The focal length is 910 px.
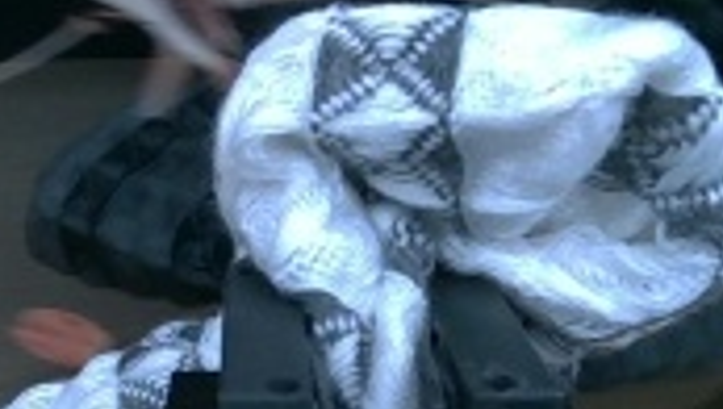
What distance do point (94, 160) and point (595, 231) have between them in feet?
0.200

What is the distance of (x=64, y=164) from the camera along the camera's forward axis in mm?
114

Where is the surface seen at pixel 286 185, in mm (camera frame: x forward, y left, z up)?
(85, 7, 2)

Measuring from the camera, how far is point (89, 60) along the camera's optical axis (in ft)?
0.329

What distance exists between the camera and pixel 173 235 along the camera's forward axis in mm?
102

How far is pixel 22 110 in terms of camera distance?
0.355 feet

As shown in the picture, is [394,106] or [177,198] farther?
[177,198]

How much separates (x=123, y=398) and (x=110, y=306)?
0.119 ft

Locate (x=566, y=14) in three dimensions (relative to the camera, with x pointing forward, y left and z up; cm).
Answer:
(7.7, -1.6, 1.5)

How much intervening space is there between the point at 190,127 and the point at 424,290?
2.8cm

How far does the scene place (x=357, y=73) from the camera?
0.255 ft

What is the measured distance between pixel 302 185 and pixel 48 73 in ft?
0.124

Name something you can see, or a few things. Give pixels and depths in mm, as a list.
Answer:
- cloth [495, 148]: 81 mm

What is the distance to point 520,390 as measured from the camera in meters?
0.076

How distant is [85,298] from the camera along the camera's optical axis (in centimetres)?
12.9

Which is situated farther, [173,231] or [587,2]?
[173,231]

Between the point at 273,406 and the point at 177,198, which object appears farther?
the point at 177,198

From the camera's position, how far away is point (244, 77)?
7.9 cm
